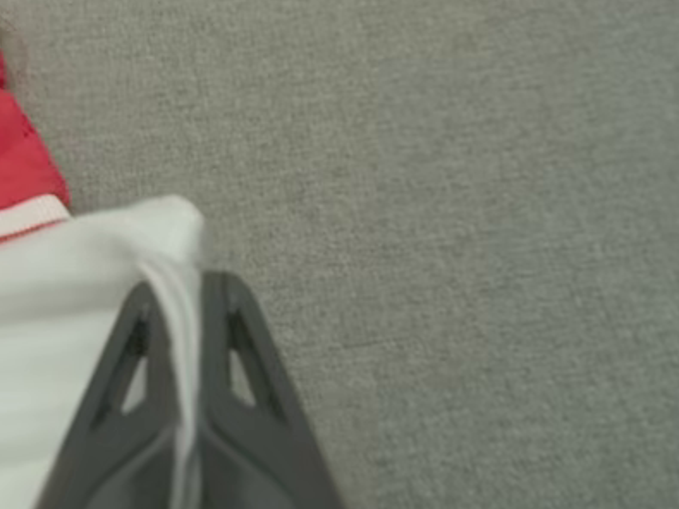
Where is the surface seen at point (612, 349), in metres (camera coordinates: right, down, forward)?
(0.051, 0.018, 0.177)

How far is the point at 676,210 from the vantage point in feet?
0.640

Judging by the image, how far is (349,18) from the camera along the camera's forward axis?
0.225 meters

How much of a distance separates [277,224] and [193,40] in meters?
0.062

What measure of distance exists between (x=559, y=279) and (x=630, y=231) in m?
0.020

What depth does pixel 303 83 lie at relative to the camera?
0.210m

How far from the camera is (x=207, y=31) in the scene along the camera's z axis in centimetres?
21.9

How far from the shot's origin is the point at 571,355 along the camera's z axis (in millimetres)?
176

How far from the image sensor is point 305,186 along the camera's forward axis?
0.632 feet

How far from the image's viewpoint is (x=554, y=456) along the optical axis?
16.4 centimetres

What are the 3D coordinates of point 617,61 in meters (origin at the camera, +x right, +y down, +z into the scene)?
(0.066, -0.047, 0.221)

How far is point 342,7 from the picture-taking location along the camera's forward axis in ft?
0.746

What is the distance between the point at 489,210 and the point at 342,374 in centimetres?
5.1

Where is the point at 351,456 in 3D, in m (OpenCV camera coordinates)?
(0.002, 0.037, 0.161)

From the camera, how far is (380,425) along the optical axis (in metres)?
0.165
